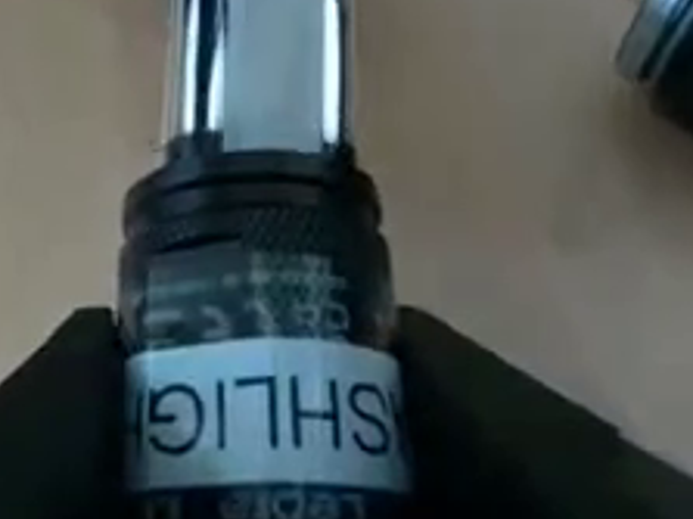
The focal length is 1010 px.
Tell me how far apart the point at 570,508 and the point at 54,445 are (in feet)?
0.12

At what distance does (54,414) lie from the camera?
0.251 ft

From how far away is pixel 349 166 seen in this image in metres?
0.10

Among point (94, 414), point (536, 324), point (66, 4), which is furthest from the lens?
point (66, 4)

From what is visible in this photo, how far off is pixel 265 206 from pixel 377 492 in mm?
26

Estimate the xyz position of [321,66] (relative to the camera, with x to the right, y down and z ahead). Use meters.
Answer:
(-0.003, -0.020, 0.102)

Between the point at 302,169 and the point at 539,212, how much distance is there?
43mm

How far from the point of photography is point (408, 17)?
0.14 meters

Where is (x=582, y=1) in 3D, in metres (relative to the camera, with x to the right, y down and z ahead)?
(0.031, -0.034, 0.139)

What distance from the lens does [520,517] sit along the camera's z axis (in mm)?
73

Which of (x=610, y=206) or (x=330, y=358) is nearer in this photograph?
(x=330, y=358)

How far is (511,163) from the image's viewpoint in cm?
12.9

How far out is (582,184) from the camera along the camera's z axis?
12.8cm

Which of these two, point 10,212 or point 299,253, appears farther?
point 10,212

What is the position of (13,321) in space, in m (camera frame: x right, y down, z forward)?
(-0.042, 0.008, 0.123)

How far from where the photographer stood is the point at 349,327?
8.9 centimetres

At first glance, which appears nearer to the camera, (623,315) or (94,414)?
(94,414)

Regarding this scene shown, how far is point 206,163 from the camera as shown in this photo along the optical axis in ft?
0.30

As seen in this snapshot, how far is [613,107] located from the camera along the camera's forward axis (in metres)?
0.13

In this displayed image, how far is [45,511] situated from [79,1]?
3.80 inches

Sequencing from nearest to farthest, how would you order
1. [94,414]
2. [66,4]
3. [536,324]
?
1. [94,414]
2. [536,324]
3. [66,4]
